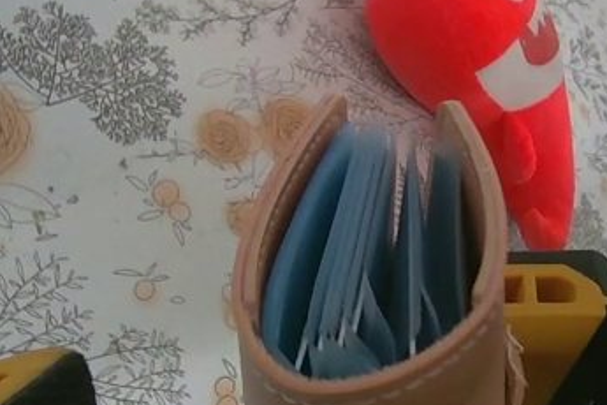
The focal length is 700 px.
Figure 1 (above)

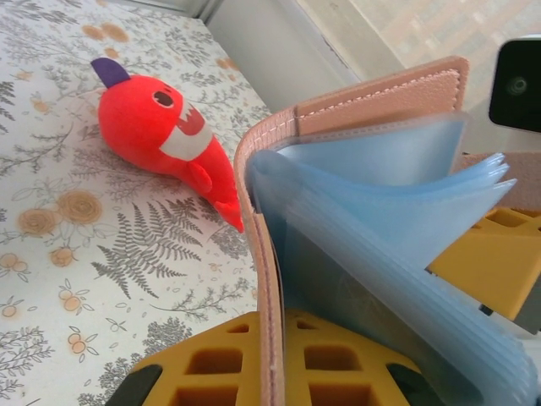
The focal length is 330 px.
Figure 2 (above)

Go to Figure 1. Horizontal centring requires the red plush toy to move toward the left.
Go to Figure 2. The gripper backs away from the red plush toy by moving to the right.
